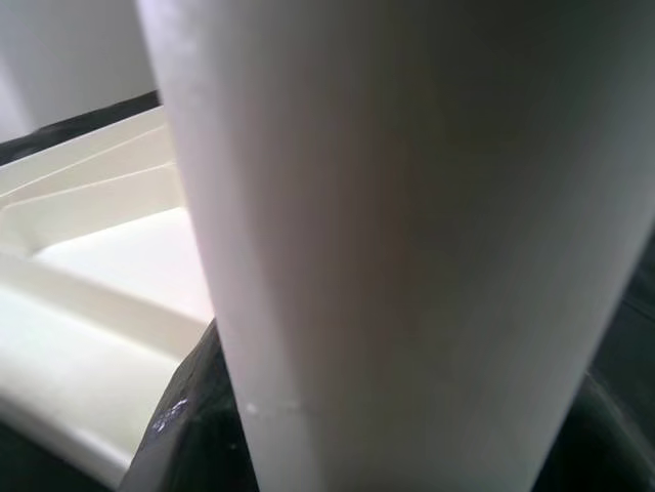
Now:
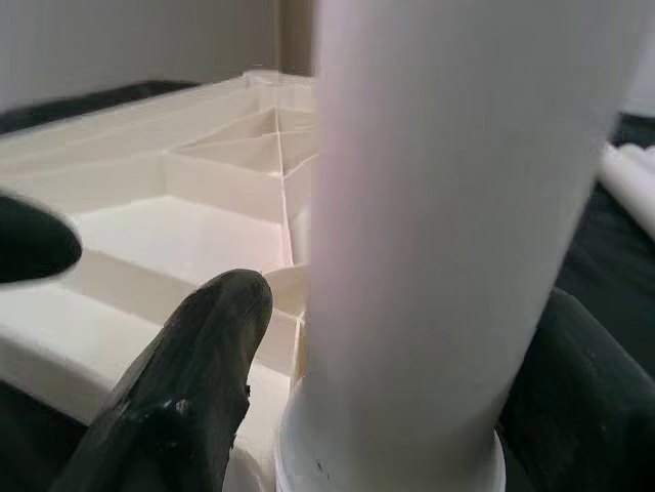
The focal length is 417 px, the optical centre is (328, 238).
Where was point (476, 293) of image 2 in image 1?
out of view
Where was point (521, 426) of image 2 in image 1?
on the gripper
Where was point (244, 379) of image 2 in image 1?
on the gripper
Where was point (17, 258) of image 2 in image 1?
out of view
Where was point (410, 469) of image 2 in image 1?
out of view
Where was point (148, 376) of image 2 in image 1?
on the gripper
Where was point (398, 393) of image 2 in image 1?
out of view
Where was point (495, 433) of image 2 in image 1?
on the gripper
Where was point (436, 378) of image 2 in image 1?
out of view
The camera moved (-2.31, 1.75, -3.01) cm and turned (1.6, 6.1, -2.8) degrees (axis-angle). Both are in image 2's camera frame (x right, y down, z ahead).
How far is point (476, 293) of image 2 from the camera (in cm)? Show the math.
Match in image 1: out of view, so can't triangulate
Estimated depth: about 5.5 cm
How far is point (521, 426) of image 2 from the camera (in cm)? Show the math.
Match in image 1: it moves with the camera, so can't triangulate
Estimated depth: about 6.8 cm
